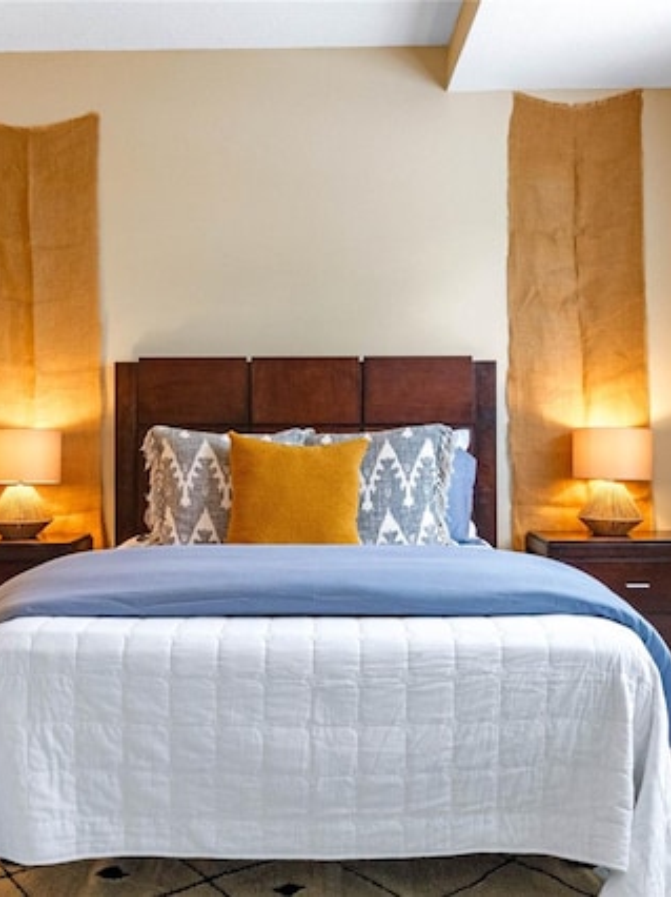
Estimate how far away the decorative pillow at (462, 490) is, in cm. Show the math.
Opposite edges: (463, 449), (460, 543)
Physical size ~ 36.8 cm
Size in pixels = sqrt((463 - 460)**2 + (543 - 449)**2) = 94 px
Focal length ~ 800 px
Depth = focal length * physical size / size in pixels = 800 * 36.8 / 94 = 313.2 cm
